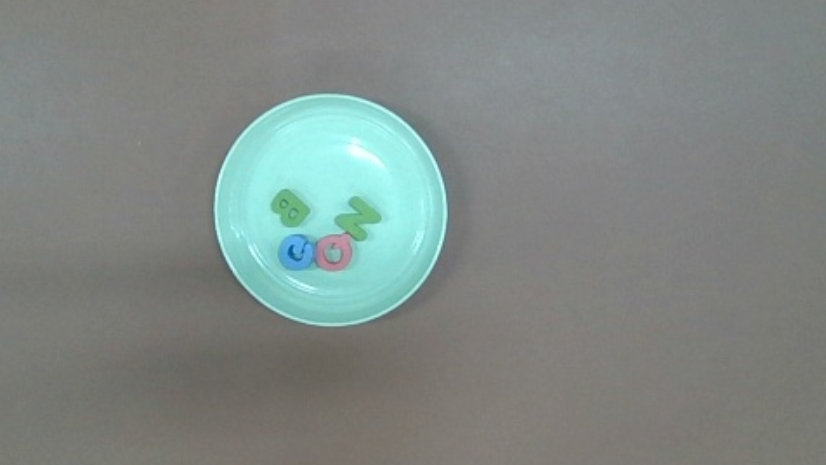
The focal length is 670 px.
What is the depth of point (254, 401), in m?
0.626
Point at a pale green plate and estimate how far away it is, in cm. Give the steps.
Pixel: (249, 280)
Opposite edges: (214, 210), (448, 210)
Size in pixels = 448 - 214 = 234 px
Real size ≈ 20.0 cm
Distance = focal length × real size / size in pixels = 670 × 20.0 / 234 = 57.3 cm
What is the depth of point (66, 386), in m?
0.629
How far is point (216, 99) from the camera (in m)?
0.583
